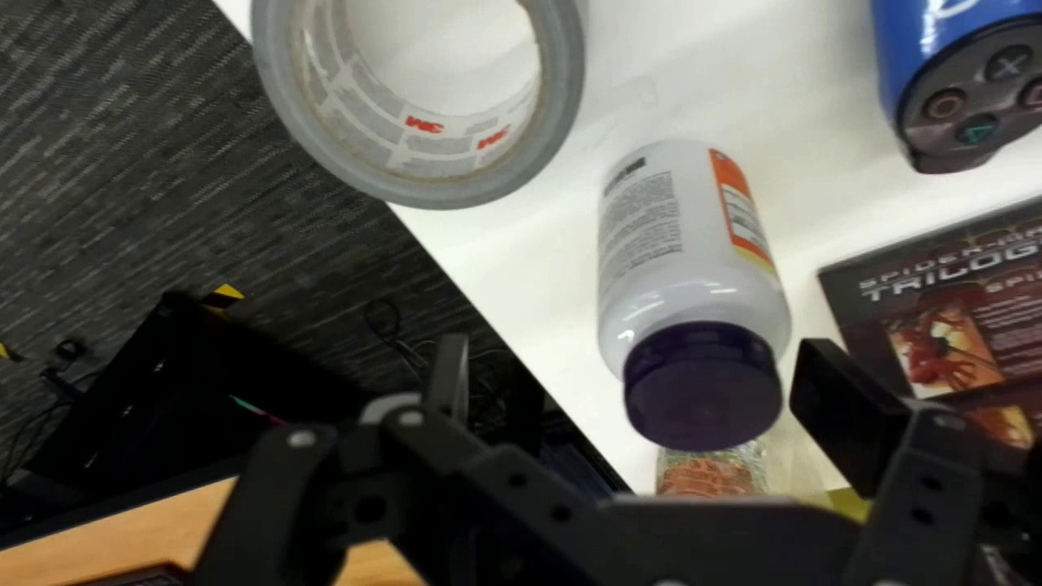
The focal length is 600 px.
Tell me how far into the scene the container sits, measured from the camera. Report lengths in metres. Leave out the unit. 0.187
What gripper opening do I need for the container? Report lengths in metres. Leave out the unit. 0.057
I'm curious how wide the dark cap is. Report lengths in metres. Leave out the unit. 0.044
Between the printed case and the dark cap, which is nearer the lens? dark cap
